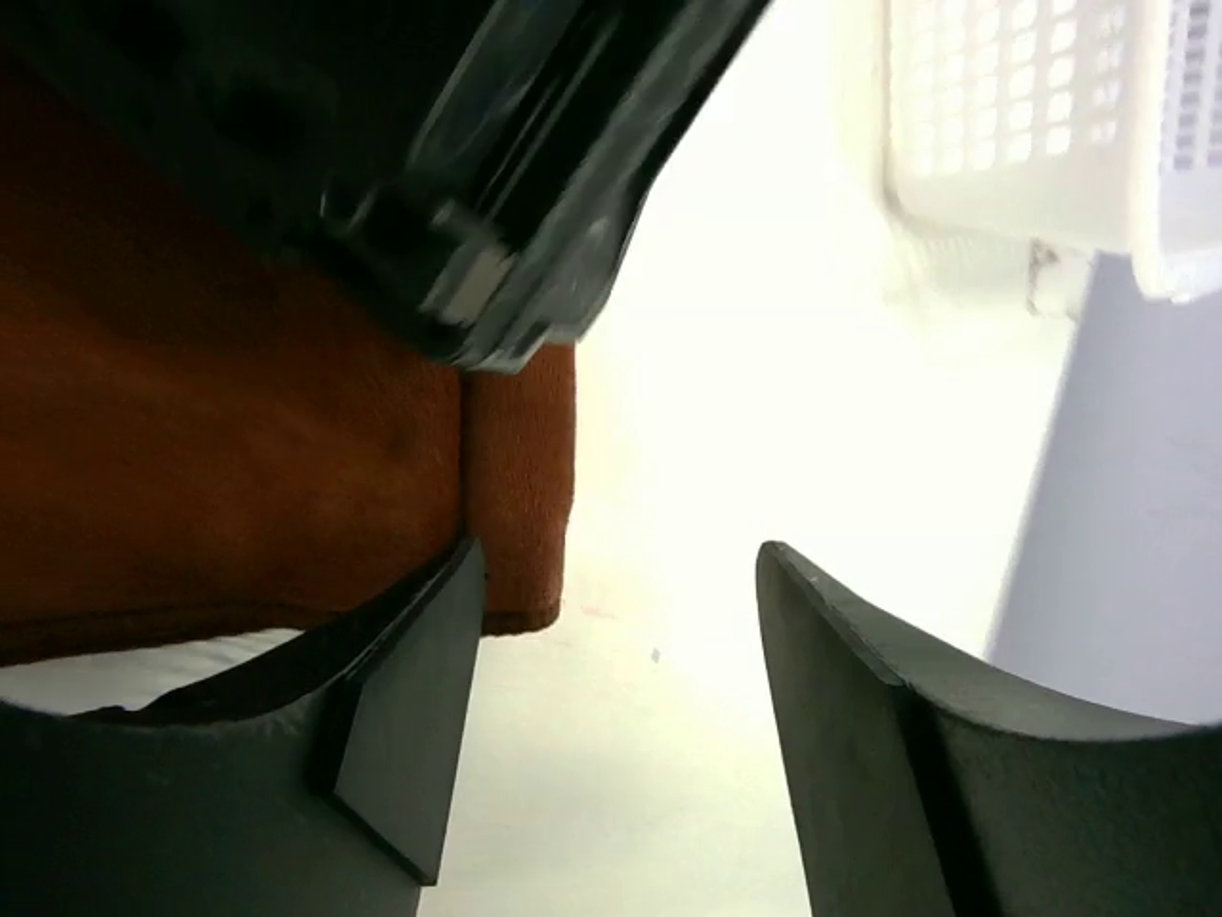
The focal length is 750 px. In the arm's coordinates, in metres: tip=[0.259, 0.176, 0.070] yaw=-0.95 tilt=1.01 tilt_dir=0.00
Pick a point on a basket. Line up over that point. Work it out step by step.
Basket: at (1058, 123)
Spot straight below the gripper: (529, 537)
Gap right in the picture ≈ 0.177 m
Gap up in the picture ≈ 0.119 m
Picture right, in the arm's axes = (cos(yaw), sin(yaw)) = (cos(-0.95), sin(-0.95)) = (0.582, -0.813)
Picture up, in the arm's axes = (-sin(yaw), cos(yaw)) = (0.813, 0.582)
Move = gap right * picture right + gap up * picture up = 0.177 * (0.582, -0.813) + 0.119 * (0.813, 0.582) = (0.200, -0.075) m
Goal = tip + move = (0.259, 0.176) + (0.200, -0.075) = (0.459, 0.101) m
Distance to move = sqrt(0.200^2 + (-0.075)^2) = 0.214 m
Lined up to begin with (within 0.02 m)? 0.214 >= 0.02, so no
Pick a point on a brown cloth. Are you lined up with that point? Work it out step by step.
Brown cloth: at (231, 459)
Spot straight below the gripper: (529, 537)
Gap right in the picture ≈ -0.057 m
Gap up in the picture ≈ 0.020 m
Picture right, in the arm's axes = (cos(yaw), sin(yaw)) = (cos(-0.95), sin(-0.95)) = (0.582, -0.813)
Picture up, in the arm's axes = (-sin(yaw), cos(yaw)) = (0.813, 0.582)
Move = gap right * picture right + gap up * picture up = -0.057 * (0.582, -0.813) + 0.020 * (0.813, 0.582) = (-0.017, 0.058) m
Goal = tip + move = (0.259, 0.176) + (-0.017, 0.058) = (0.242, 0.234) m
Distance to move = sqrt((-0.017)^2 + 0.058^2) = 0.060 m
Lined up (within 0.02 m)? 0.060 >= 0.02, so no
